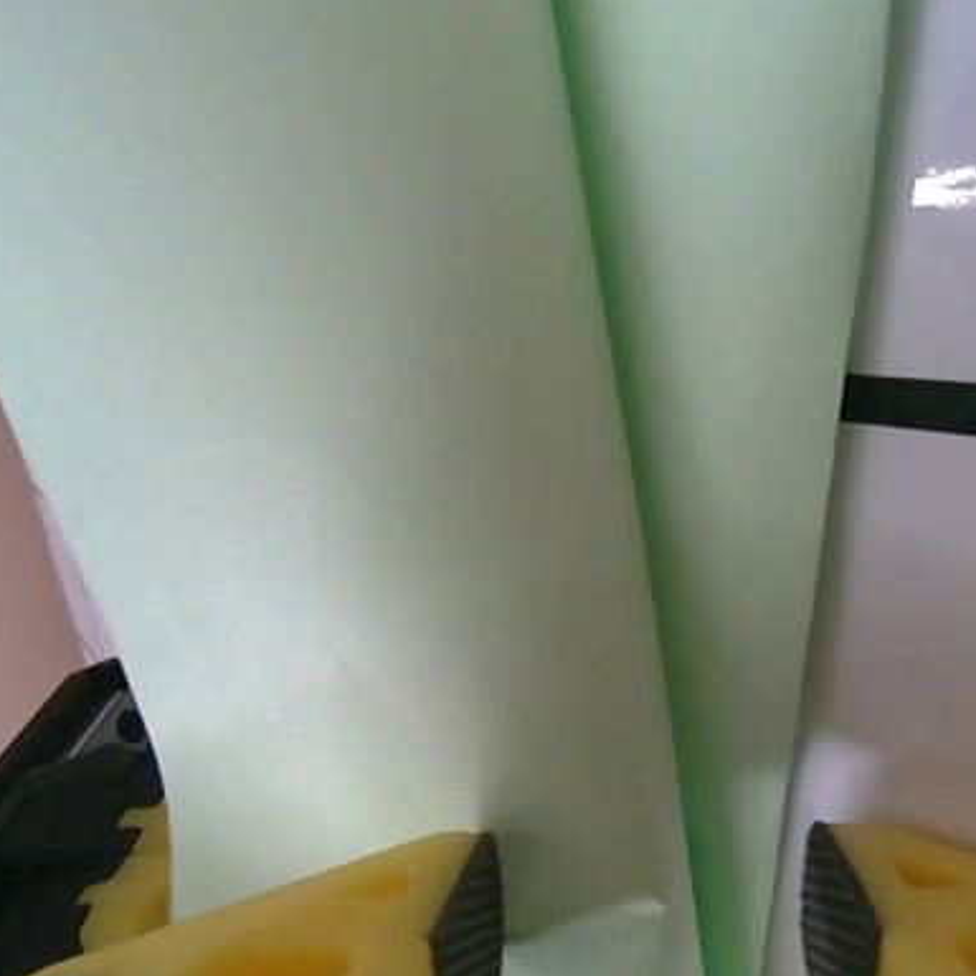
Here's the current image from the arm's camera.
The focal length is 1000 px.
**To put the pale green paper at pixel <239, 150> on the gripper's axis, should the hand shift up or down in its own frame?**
up

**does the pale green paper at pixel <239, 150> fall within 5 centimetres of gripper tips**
nope

